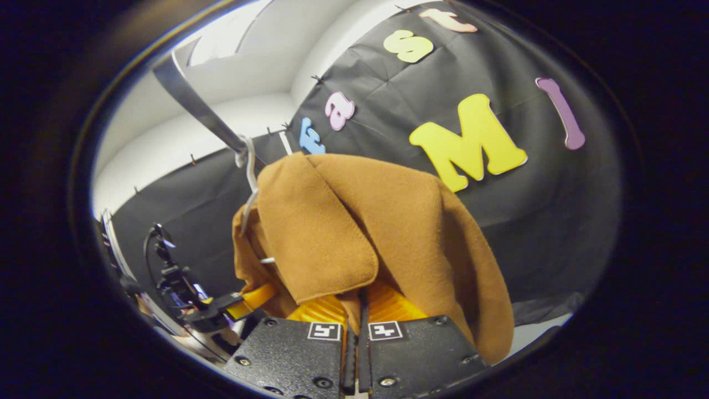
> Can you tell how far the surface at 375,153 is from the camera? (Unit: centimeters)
73.2 cm
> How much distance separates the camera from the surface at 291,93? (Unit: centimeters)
209.7 cm
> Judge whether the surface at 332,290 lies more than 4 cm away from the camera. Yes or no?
Yes
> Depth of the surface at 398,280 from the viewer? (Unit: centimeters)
9.3 cm
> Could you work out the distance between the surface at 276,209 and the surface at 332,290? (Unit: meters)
0.069 m
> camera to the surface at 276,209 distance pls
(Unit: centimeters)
11.2 cm
